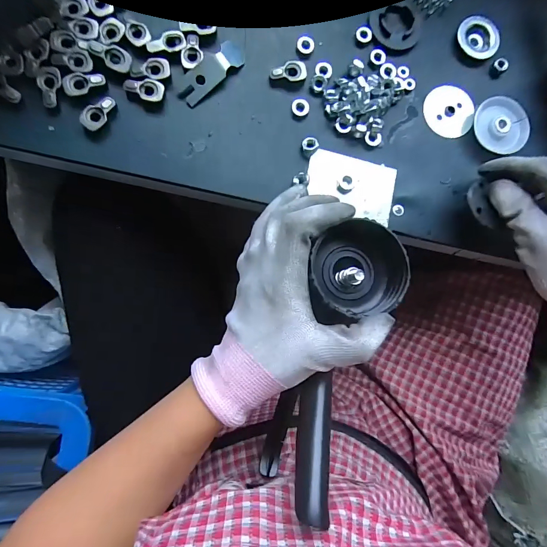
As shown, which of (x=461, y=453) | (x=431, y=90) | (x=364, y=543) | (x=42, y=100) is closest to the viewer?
(x=364, y=543)

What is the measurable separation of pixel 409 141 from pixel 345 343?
7.64 inches

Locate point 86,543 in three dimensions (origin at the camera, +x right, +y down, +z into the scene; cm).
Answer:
(-12.5, 18.1, 22.3)

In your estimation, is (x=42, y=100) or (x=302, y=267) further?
(x=42, y=100)

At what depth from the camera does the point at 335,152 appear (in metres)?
0.28

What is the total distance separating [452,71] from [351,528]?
365 millimetres

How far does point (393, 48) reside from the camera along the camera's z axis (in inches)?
11.38

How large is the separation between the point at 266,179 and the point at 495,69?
0.764 feet

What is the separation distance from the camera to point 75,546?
0.22 metres

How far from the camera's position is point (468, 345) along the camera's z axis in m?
0.35

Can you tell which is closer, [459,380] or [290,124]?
[290,124]

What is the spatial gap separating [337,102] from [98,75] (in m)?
0.19

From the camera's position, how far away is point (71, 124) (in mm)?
251

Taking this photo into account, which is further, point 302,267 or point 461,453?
point 461,453

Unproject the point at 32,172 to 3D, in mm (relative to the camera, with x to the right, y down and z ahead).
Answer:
(-260, -109, 359)

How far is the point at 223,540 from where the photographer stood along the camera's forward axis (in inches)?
6.87

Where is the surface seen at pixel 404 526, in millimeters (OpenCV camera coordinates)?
(85, 164, 216)

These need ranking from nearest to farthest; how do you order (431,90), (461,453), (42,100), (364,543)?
(364,543)
(42,100)
(431,90)
(461,453)

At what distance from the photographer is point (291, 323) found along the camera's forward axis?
210 millimetres

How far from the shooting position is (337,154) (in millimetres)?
277

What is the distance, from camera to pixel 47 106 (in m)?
0.24

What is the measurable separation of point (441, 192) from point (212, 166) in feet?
0.64

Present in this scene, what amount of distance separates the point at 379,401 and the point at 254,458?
0.520 ft
